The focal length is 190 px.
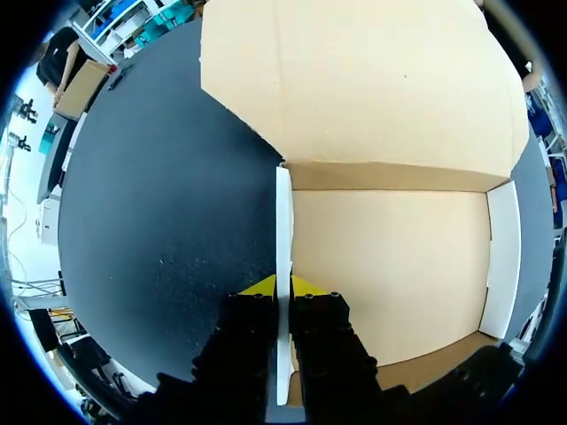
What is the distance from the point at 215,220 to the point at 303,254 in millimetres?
64

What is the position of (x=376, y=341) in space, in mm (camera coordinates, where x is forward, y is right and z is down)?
(97, 65, 96)

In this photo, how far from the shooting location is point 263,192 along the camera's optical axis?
0.402 feet

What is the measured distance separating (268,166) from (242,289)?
86 mm

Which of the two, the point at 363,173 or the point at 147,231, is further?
the point at 147,231

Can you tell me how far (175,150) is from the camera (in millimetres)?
140

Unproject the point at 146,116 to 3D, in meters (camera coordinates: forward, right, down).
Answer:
(0.160, -0.168, -0.111)

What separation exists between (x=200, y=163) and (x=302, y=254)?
0.102m

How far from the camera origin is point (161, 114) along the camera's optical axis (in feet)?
0.508

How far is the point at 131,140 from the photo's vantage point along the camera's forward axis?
158 mm

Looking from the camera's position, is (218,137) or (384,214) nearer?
(384,214)

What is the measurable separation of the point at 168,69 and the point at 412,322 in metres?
0.400

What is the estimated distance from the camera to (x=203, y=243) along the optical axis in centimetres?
12.3

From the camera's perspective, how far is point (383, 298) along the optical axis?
10.2cm

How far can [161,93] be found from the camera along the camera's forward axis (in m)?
0.165

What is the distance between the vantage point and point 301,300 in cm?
7.3

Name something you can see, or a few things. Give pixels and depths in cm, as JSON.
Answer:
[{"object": "thin white wall", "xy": [283, 222], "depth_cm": 9.7}, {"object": "tray floor", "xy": [391, 265], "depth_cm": 10.5}]
